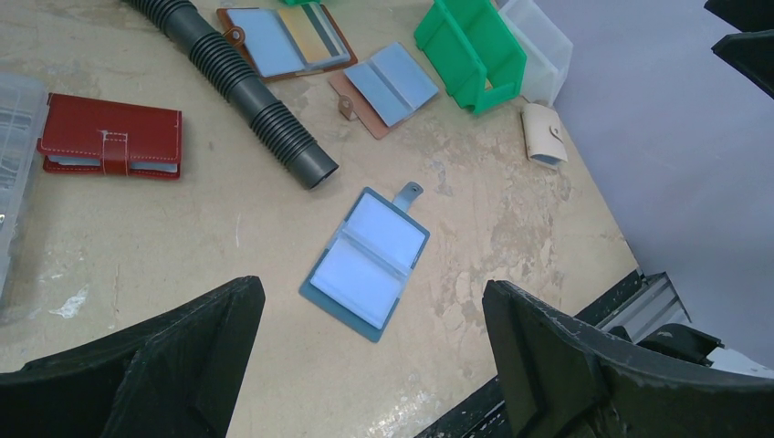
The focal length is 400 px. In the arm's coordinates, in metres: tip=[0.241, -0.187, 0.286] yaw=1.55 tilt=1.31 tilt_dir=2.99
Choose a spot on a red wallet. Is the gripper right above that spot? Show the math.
Red wallet: at (106, 137)
Where the gripper would land: (253, 356)
Error right in the picture ≈ -0.160 m
Error up in the picture ≈ 0.171 m
Picture right, in the arm's axes = (cos(yaw), sin(yaw)) = (cos(1.55), sin(1.55)) = (0.021, 1.000)
Picture up, in the arm's axes = (-sin(yaw), cos(yaw)) = (-1.000, 0.021)
Move = error right · picture right + error up · picture up = -0.160 · (0.021, 1.000) + 0.171 · (-1.000, 0.021) = (-0.174, -0.156) m
Goal = tip + move = (0.241, -0.187) + (-0.174, -0.156) = (0.067, -0.343) m
Distance to move = √((-0.174)² + (-0.156)²) = 0.234 m
Lined up (within 0.02 m)? 0.234 ≥ 0.02, so no
